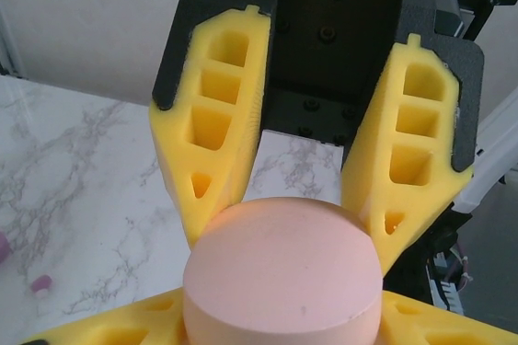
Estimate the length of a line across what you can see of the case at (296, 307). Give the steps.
Physical span ≈ 3.6 cm
Opposite edges: (184, 307), (380, 307)
Span in pixels = 380 - 184 = 196 px
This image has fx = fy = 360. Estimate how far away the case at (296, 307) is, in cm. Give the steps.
Distance = focal length · physical span / span in pixels = 360 · 3.6 / 196 = 6.6 cm
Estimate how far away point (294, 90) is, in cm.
14.5
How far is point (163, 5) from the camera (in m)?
0.628
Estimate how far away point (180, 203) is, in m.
0.085
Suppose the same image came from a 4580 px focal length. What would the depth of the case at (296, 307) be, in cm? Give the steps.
Distance = focal length · physical span / span in pixels = 4580 · 3.6 / 196 = 84.1 cm
